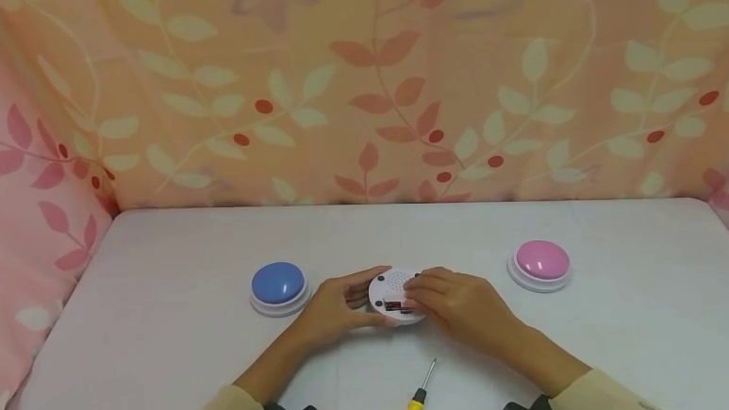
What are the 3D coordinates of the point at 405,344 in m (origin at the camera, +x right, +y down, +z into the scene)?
(0.053, 0.202, 0.563)

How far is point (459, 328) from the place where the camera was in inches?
18.45

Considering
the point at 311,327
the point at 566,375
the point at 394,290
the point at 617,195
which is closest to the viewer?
the point at 566,375

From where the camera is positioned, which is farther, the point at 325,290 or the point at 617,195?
the point at 617,195

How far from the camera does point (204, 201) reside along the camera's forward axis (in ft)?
2.54

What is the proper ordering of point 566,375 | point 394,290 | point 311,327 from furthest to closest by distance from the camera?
1. point 394,290
2. point 311,327
3. point 566,375

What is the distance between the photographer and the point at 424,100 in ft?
2.01

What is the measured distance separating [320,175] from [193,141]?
20.0 cm

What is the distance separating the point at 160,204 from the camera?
0.77 m

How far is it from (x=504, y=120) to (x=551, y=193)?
19.9 centimetres

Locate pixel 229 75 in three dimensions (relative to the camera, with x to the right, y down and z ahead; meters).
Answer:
(-0.175, -0.186, 0.586)

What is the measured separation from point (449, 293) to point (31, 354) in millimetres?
540

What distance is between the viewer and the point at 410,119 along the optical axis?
63.5 cm

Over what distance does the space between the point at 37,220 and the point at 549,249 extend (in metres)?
0.71

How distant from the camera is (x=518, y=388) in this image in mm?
509

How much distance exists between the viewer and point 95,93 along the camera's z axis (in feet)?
1.93

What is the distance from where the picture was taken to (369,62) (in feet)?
1.89

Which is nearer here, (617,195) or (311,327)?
(311,327)

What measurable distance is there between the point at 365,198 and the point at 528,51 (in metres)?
0.35

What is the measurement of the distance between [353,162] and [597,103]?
1.184ft

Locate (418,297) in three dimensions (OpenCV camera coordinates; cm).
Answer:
(6.5, 12.4, 52.1)

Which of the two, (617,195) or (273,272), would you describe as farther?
(617,195)

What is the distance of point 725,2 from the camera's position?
50.9 cm
